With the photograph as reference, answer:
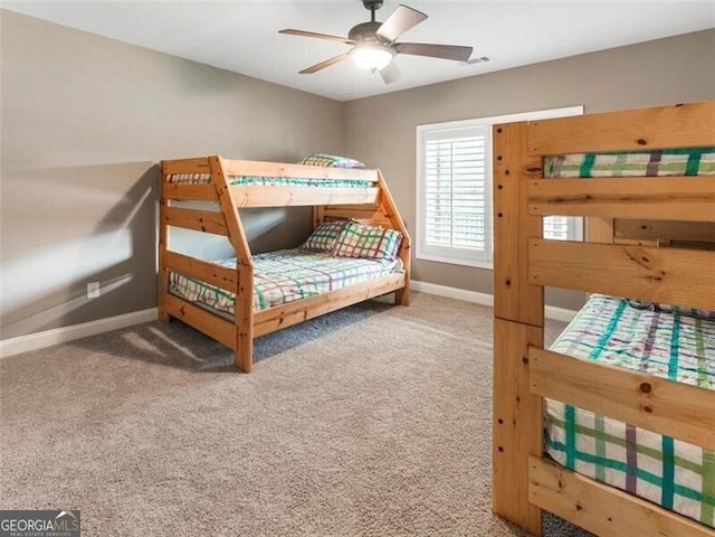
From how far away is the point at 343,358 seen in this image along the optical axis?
9.57 ft

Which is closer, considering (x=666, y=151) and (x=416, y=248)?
(x=666, y=151)

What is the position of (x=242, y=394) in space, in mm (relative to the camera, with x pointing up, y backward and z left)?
(-735, -2391, 670)

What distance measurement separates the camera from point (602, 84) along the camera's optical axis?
3434 mm

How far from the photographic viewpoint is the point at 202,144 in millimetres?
3883

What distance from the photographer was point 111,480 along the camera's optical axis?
1.67 m

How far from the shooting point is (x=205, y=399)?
2322 mm

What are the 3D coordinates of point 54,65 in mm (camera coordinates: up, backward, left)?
(1482, -2986, 2217)

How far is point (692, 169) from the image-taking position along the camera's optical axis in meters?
1.02

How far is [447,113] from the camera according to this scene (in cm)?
441

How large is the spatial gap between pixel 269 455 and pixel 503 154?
5.15 ft

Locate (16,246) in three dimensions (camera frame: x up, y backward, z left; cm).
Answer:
(15, -291, 243)

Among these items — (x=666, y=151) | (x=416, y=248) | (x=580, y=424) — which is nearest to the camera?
(x=666, y=151)

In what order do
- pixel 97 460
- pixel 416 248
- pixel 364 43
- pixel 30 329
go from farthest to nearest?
pixel 416 248
pixel 30 329
pixel 364 43
pixel 97 460

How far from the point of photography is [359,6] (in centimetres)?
264

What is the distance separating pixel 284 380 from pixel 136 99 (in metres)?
2.66

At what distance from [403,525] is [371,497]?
0.18 m

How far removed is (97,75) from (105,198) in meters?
0.95

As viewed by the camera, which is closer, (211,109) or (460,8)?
(460,8)

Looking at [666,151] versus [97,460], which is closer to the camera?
[666,151]

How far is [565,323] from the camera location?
146 inches

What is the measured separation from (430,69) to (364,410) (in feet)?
10.8

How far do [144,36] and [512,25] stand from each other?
2781 mm
